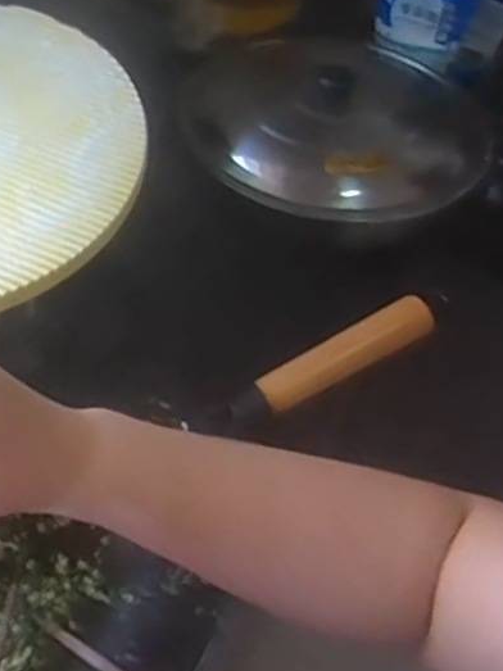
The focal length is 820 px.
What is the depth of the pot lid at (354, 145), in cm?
88.8
